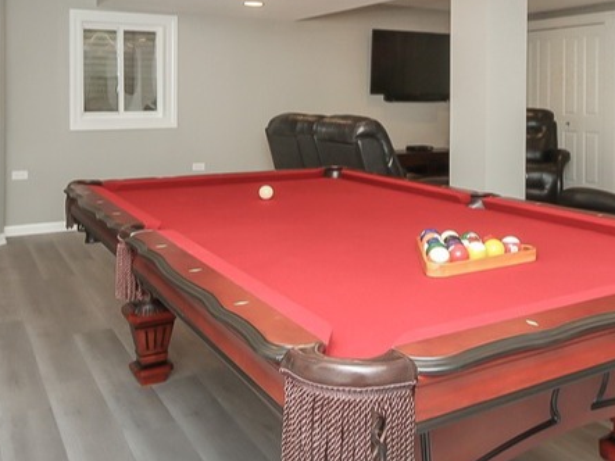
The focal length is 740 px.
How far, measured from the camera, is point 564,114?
803cm

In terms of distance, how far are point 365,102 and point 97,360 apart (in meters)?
5.28

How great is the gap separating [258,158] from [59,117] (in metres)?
1.90

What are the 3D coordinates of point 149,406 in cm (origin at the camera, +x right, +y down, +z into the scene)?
(-60, 67, 291)

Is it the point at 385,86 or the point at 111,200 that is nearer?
the point at 111,200

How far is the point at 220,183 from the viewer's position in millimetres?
3764

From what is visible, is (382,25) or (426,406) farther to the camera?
(382,25)

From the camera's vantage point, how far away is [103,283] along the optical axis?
4826mm

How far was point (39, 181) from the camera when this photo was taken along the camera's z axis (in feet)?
21.6

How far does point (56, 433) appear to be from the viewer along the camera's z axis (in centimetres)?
268

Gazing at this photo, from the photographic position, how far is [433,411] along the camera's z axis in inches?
44.5

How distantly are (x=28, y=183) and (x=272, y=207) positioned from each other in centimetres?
420

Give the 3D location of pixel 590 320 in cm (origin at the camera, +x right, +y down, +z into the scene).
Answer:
(50, 16, 127)

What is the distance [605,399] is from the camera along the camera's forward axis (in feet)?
4.89

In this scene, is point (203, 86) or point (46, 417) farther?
point (203, 86)

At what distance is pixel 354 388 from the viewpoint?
3.44ft

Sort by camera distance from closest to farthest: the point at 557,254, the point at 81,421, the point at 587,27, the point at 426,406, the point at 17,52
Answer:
the point at 426,406, the point at 557,254, the point at 81,421, the point at 17,52, the point at 587,27

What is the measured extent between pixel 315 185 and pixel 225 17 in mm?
3971

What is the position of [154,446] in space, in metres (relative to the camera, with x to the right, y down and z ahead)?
(-0.51, 0.73, 2.57)

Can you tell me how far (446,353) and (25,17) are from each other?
6078mm

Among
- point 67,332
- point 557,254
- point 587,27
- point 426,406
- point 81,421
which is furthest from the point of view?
point 587,27

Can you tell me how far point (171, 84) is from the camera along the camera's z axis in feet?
23.0

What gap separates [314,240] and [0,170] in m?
4.67
